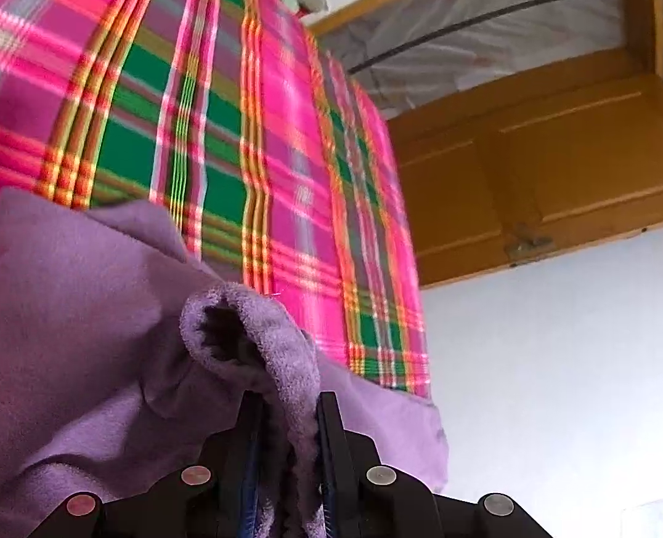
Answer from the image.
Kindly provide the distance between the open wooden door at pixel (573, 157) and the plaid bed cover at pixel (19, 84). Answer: 5.7 ft
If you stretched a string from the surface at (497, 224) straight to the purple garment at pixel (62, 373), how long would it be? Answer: 5.0 ft
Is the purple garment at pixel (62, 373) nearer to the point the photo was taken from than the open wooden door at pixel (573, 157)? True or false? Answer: true
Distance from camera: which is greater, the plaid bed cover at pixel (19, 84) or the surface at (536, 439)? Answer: the surface at (536, 439)
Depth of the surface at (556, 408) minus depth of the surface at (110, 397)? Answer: 3.6 ft
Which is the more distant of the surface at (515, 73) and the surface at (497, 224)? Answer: the surface at (515, 73)
